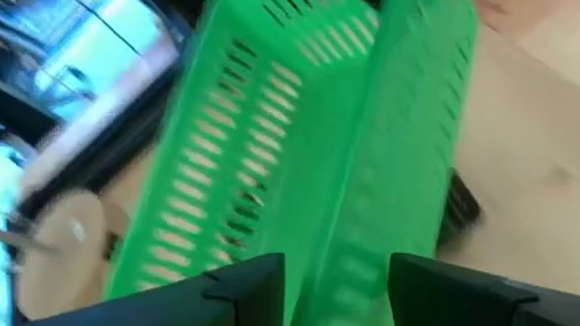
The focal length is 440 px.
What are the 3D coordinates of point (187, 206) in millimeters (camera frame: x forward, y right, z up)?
(194, -45, -20)

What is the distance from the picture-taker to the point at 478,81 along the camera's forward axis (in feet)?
1.08

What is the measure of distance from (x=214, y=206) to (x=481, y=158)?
0.19 metres

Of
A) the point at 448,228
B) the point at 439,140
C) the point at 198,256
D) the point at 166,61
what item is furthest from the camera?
the point at 166,61

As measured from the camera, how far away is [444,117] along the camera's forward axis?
145mm

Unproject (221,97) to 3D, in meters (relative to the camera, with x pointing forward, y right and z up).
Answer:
(0.208, -0.032, 0.030)

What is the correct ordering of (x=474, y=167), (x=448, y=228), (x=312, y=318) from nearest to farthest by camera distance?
(x=312, y=318), (x=448, y=228), (x=474, y=167)

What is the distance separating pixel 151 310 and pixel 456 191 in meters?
0.23

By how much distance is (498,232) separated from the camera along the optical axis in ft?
0.88

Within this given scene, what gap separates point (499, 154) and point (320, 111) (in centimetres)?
14.5

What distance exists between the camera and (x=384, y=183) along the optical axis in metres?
0.12

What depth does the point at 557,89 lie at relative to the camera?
0.29 m

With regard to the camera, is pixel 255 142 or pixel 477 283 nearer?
pixel 477 283

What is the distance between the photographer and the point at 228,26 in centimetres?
21.0

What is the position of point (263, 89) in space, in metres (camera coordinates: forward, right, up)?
(0.222, -0.013, 0.036)

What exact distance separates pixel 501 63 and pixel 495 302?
0.30m

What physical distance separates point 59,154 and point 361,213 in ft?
1.74

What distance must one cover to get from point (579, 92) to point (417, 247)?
0.23 metres

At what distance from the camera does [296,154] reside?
0.22m

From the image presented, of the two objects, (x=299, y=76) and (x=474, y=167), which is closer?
(x=299, y=76)

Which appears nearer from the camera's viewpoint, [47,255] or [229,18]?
[229,18]

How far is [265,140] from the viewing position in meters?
0.22

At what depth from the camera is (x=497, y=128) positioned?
30.2 centimetres
